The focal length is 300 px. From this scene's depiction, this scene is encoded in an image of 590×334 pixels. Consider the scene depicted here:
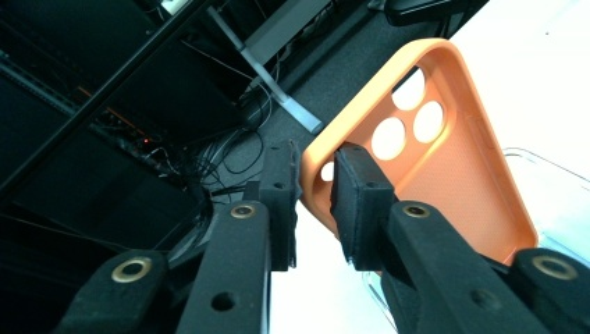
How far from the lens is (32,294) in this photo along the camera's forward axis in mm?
852

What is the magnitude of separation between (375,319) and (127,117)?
163.2 centimetres

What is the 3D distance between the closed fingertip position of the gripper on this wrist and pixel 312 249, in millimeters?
166

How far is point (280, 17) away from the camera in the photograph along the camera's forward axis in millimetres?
1440

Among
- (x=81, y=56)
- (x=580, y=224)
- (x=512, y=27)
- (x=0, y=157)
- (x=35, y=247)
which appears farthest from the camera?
(x=81, y=56)

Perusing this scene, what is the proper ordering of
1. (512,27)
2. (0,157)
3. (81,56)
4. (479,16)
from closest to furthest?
(512,27) < (479,16) < (0,157) < (81,56)

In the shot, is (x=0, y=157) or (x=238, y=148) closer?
(x=0, y=157)

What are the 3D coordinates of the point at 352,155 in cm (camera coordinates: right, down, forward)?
(1.8, -0.4, 9.6)

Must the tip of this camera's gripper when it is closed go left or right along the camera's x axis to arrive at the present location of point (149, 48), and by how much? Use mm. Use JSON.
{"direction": "left", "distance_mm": 374}

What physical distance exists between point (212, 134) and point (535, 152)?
1.629 metres

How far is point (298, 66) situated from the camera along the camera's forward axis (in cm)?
179.8

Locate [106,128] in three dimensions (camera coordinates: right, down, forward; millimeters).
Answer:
(-942, -193, 1500)

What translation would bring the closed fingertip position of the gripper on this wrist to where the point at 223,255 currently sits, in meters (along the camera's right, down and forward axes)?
(-0.024, 0.015, -0.053)

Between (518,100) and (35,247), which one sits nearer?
(518,100)

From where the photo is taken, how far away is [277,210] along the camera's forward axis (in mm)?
80

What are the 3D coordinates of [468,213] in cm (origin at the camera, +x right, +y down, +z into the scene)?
(8.8, 2.4, 15.2)

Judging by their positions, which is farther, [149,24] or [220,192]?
[220,192]

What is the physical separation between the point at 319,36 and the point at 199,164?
106.3cm

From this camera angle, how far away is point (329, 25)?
1.879 metres

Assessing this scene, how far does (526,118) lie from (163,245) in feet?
4.560

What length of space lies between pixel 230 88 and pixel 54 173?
0.957 metres

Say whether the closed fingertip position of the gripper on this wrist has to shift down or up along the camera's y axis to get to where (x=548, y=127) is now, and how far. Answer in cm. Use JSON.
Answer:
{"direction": "up", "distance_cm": 3.0}

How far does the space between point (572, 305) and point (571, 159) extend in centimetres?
19.7

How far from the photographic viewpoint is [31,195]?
98.3 cm

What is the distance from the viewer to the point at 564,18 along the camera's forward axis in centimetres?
25.0

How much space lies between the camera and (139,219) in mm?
1240

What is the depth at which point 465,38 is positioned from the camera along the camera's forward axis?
0.326 m
